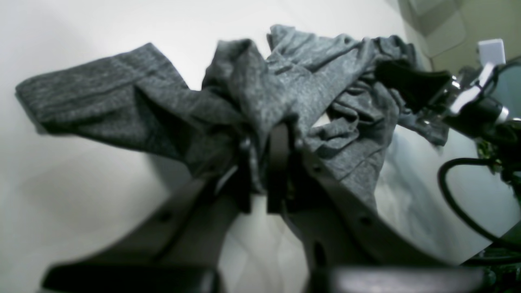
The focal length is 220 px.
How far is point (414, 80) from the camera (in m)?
0.313
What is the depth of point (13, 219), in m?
0.123
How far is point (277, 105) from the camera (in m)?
0.107
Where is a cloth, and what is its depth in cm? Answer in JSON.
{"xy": [120, 101], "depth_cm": 16.8}
